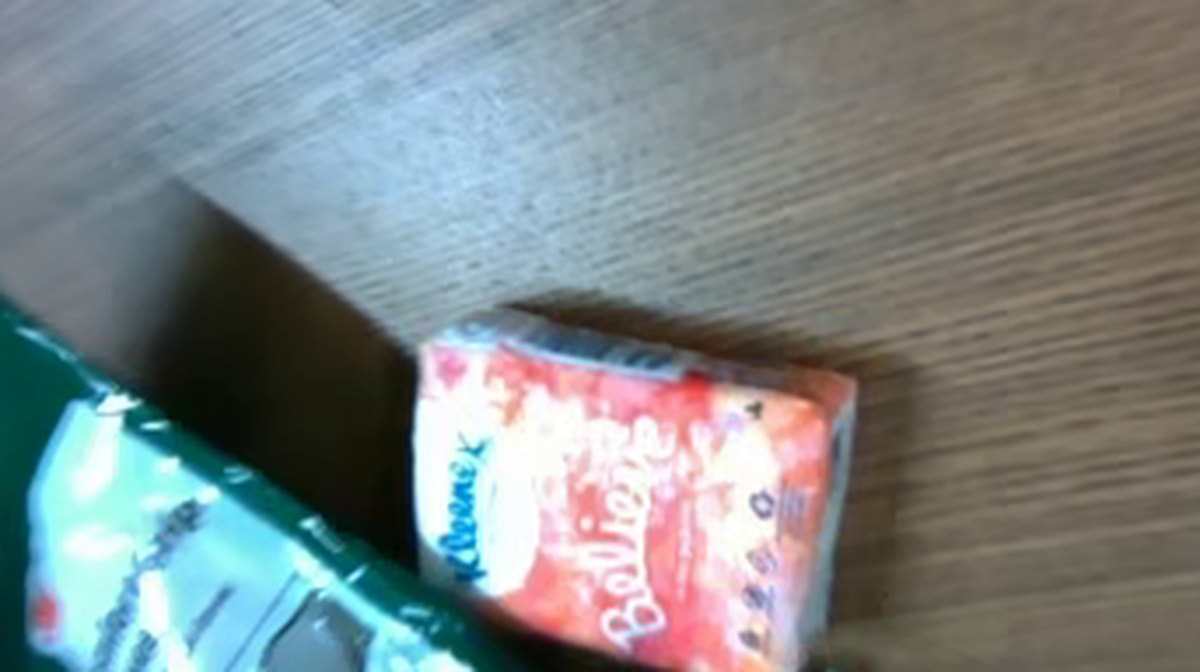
Question: Work out how far the packet seen at 624,460 is from the camera's viewpoint. (in cm) Digits only.
Answer: 19.1

Question: the packet seen at 624,460, width
(in cm) Digits only.
Answer: 7.6

